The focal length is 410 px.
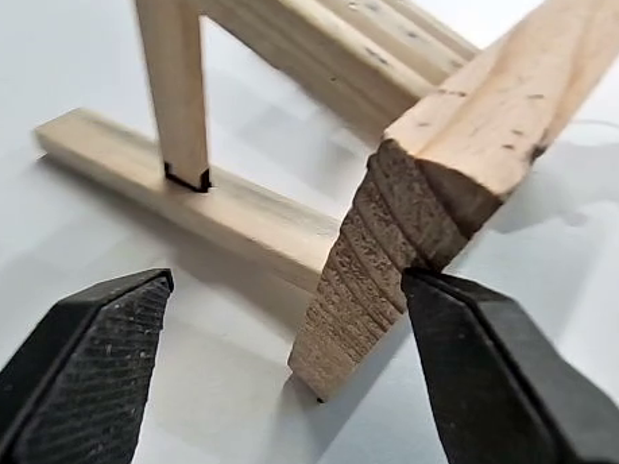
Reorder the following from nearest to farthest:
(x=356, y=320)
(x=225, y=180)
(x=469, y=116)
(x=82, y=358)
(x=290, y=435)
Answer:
(x=82, y=358) → (x=469, y=116) → (x=356, y=320) → (x=290, y=435) → (x=225, y=180)

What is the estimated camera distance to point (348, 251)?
0.102m

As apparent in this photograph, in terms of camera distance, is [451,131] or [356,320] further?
[356,320]

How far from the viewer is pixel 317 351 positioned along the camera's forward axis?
140 mm

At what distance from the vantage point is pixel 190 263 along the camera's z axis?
8.42 inches

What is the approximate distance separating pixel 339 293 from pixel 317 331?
0.025 metres

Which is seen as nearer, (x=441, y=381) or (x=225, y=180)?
(x=441, y=381)

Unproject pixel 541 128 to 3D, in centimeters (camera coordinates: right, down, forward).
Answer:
(4.2, -1.9, 8.0)

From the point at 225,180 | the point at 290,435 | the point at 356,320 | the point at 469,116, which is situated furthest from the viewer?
the point at 225,180

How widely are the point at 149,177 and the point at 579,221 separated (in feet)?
0.883

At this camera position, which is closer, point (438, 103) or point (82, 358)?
point (82, 358)

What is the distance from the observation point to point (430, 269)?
9.0 cm

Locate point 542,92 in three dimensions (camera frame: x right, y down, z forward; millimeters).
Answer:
(45, -27, 85)

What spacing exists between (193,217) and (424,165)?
15.8 cm

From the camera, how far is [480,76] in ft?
0.288

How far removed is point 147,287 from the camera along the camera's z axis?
8.6 centimetres

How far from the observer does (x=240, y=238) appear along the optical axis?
0.661 ft

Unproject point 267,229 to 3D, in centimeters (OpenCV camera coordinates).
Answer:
(-2.1, -0.1, 20.3)

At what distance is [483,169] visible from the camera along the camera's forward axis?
0.238 feet

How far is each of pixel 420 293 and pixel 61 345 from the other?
0.218 feet

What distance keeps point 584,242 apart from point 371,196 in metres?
0.240

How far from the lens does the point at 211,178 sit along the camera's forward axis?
22.5cm

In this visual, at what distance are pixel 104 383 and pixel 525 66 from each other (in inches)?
3.99
